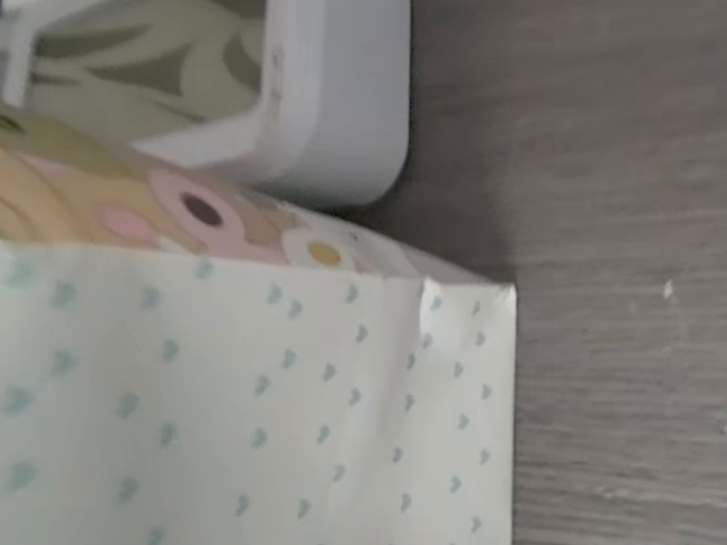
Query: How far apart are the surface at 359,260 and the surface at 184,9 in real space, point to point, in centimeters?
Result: 10.0
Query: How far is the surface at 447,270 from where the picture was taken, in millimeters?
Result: 186
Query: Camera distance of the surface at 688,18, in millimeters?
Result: 170
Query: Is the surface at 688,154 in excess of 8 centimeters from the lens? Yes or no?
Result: Yes.
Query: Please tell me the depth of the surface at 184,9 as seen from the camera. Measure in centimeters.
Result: 21.8
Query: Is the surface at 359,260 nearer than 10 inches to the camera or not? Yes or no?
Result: Yes.
